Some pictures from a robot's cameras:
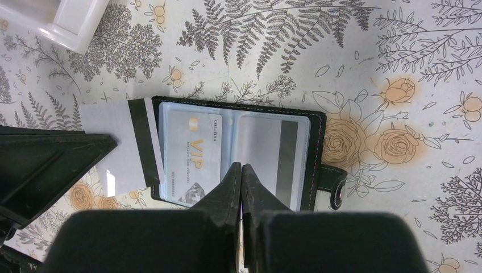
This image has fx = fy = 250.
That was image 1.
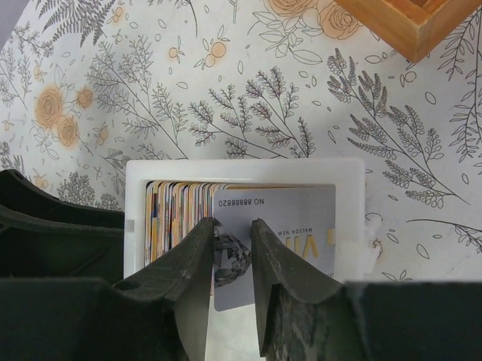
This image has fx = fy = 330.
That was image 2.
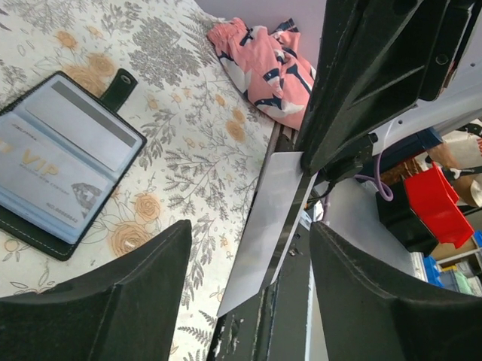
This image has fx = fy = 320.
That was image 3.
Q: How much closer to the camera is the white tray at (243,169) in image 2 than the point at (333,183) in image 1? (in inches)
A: 1.6 inches
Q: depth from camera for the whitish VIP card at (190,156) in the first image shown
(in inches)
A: roughly 8.7 inches
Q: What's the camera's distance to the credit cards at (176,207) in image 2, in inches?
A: roughly 6.2 inches
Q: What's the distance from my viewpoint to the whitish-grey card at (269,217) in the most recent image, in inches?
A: roughly 5.7 inches
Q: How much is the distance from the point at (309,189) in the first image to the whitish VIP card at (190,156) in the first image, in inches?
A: roughly 4.2 inches
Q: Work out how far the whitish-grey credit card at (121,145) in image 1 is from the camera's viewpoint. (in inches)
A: roughly 8.1 inches
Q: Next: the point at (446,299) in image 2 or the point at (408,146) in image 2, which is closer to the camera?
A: the point at (446,299) in image 2
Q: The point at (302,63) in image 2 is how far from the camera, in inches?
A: roughly 8.4 inches
